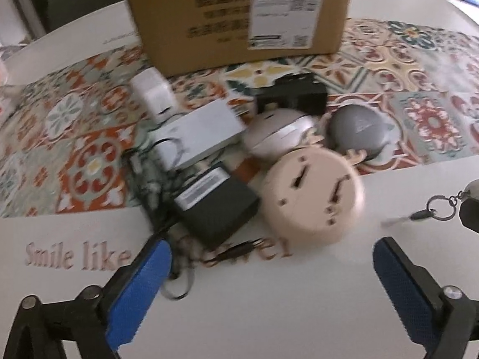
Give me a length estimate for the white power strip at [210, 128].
approx. 7.8 centimetres
